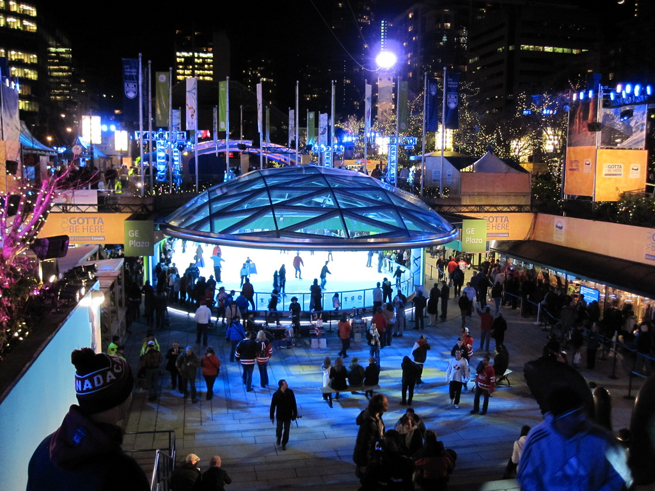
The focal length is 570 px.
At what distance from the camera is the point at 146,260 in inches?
862

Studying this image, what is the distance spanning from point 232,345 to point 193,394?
9.26 ft

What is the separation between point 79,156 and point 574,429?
38468mm

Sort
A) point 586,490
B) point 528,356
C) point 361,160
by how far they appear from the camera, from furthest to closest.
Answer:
point 361,160 → point 528,356 → point 586,490

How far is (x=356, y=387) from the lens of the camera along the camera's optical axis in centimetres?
1216

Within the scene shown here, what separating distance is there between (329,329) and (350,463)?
923 centimetres

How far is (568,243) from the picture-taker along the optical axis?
2123cm

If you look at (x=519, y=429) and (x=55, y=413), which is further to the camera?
(x=519, y=429)

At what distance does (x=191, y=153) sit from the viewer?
57000 mm

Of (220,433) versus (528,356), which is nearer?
(220,433)

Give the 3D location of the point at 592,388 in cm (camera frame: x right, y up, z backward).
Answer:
(430, -232, -927)

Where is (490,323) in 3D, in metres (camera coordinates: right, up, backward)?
(4.45, -2.12, -15.62)

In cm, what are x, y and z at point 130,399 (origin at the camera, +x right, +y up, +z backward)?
(-89, -69, -256)

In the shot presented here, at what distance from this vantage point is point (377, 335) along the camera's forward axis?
14977 millimetres

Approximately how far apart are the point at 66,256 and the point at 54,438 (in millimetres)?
12612

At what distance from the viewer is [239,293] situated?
20406mm

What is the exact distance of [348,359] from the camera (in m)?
15.6

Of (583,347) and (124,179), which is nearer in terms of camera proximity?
(583,347)

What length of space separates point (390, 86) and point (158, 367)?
50.7 m

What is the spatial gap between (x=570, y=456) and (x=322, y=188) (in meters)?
18.2

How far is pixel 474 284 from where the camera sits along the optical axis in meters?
21.9

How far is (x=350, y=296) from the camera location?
65.4 feet

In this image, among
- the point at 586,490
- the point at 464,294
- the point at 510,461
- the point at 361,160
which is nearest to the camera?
the point at 586,490
